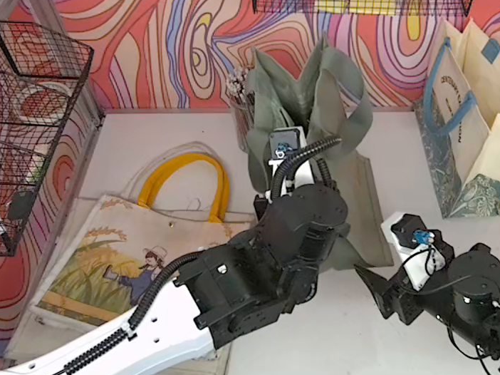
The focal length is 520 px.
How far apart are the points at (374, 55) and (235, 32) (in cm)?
30.8
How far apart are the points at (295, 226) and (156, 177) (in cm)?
69.8
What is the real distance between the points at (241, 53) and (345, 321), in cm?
60.5
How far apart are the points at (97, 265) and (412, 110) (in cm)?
75.9
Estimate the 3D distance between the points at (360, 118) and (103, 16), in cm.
61.4
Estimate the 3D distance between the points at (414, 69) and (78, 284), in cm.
81.3
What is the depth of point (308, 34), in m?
1.124
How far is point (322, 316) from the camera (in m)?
0.922
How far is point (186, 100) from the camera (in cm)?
125.4
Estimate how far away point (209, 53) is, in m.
1.154
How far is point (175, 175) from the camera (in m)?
1.119
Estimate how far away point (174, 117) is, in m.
1.264
